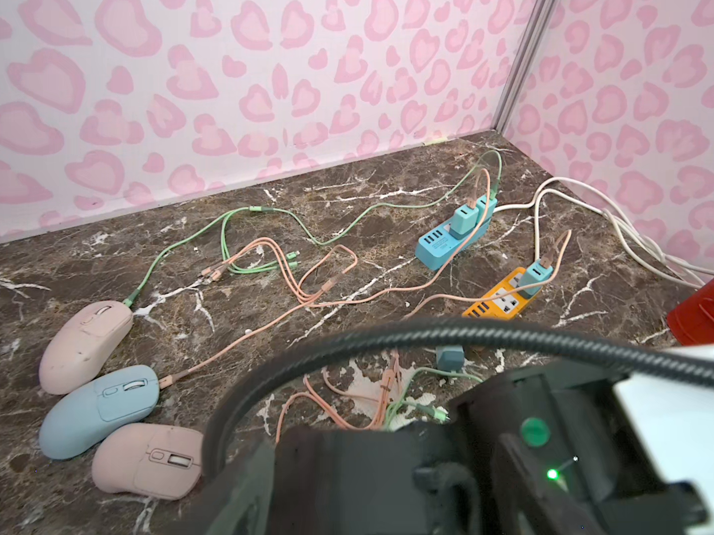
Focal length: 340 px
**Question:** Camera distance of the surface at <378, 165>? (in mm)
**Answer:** Around 731 mm

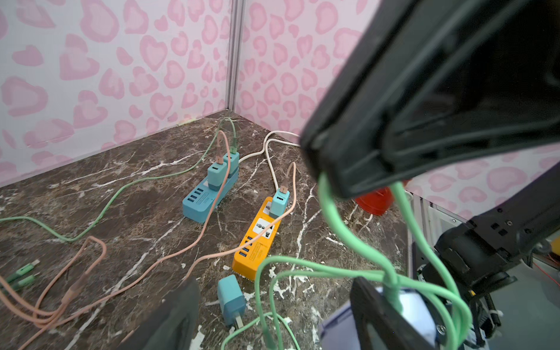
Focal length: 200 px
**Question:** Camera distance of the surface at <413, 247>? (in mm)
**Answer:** Around 477 mm

